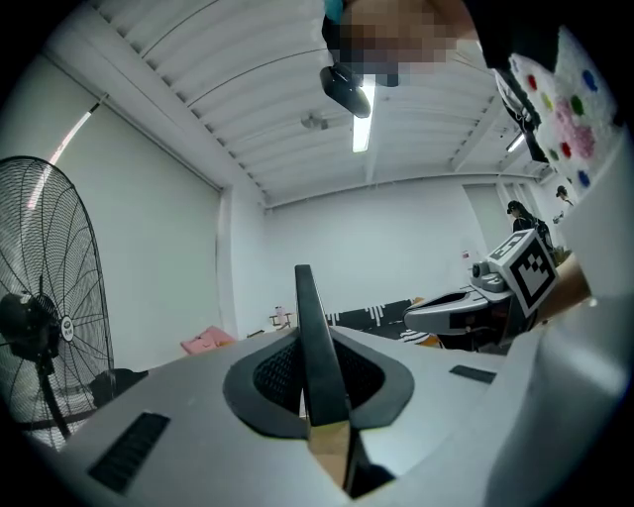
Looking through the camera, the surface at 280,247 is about 99.8 inches away.
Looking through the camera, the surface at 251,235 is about 81.0 inches away.
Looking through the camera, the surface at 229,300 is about 55.9 inches away.
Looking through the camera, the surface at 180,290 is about 39.8 inches away.
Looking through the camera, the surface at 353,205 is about 97.5 inches away.
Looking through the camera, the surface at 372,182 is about 92.9 inches away.
